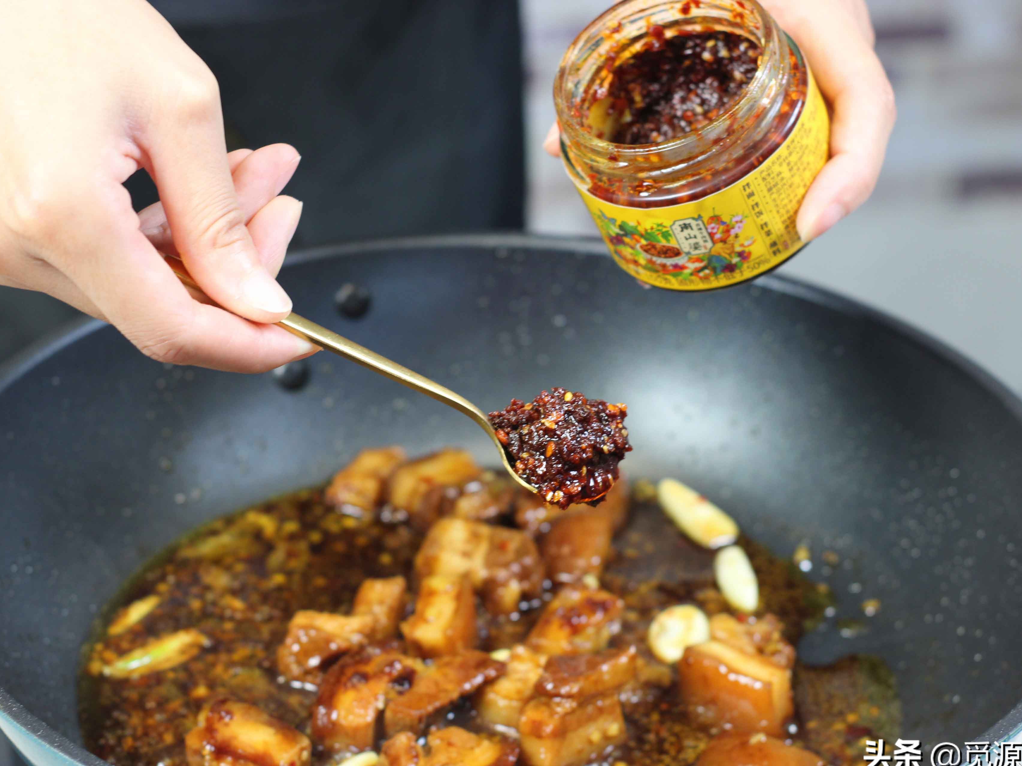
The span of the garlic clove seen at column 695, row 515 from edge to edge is 13 millimetres.
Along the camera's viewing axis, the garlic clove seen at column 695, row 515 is 514 millimetres out.
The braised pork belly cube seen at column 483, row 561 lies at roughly 483 millimetres from the camera.
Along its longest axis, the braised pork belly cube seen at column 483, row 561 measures 40 millimetres.
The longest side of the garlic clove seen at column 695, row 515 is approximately 31 millimetres.
